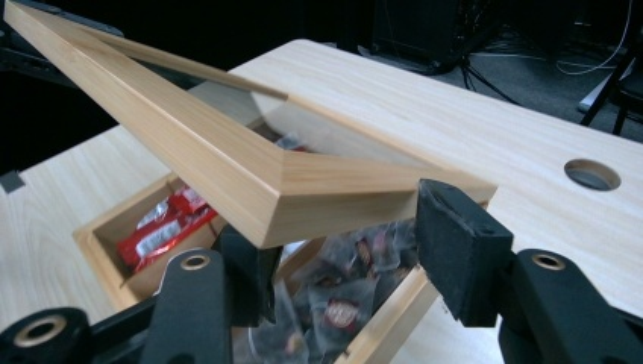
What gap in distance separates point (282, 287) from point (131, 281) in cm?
10.6

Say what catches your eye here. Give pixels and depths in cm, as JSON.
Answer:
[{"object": "lid", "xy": [273, 188], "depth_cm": 6.8}]

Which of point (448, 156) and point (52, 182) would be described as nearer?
point (448, 156)

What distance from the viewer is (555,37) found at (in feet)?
4.86

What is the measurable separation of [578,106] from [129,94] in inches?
70.80

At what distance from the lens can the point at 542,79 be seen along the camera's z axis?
1619 mm

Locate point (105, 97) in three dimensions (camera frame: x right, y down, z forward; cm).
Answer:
(-8.3, -3.2, 12.6)

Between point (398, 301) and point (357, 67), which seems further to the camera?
point (357, 67)

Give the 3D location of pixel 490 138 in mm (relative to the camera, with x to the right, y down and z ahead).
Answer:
(210, -53, 405)

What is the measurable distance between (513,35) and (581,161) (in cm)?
200.9

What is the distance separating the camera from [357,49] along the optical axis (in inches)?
67.27

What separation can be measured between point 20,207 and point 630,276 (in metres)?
0.63

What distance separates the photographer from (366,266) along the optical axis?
0.24 metres

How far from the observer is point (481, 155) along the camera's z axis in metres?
0.39

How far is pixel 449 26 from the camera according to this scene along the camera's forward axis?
1.57 meters

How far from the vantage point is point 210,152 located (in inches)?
3.11

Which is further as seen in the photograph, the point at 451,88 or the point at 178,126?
the point at 451,88

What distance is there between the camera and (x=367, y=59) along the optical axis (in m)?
0.58
